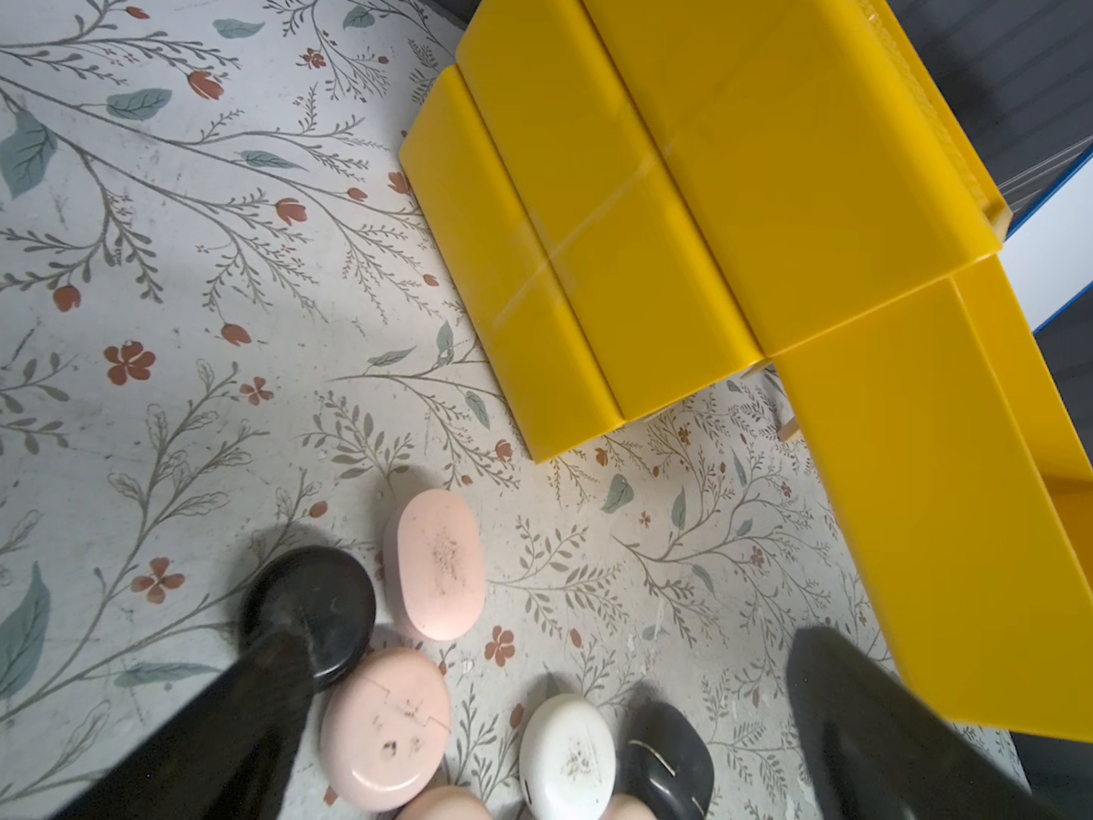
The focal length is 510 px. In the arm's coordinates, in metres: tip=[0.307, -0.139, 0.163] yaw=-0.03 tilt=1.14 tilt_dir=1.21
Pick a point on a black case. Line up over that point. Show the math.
Black case: at (323, 602)
Going straight down, the gripper lands at: (333, 682)
Gap right in the image: about -0.011 m
Gap up in the image: about 0.024 m
Image right, in the arm's axes = (cos(yaw), sin(yaw)) = (cos(-0.03), sin(-0.03)) = (1.000, -0.030)
Image up, in the arm's axes = (-sin(yaw), cos(yaw)) = (0.030, 1.000)
Move = gap right * image right + gap up * image up = -0.011 * (1.000, -0.030) + 0.024 * (0.030, 1.000) = (-0.010, 0.024) m
New position = tip + move = (0.307, -0.139) + (-0.010, 0.024) = (0.297, -0.115) m
Distance to move = sqrt((-0.010)^2 + 0.024^2) = 0.026 m
Lined up to begin with (within 0.02 m)? 0.026 >= 0.02, so no
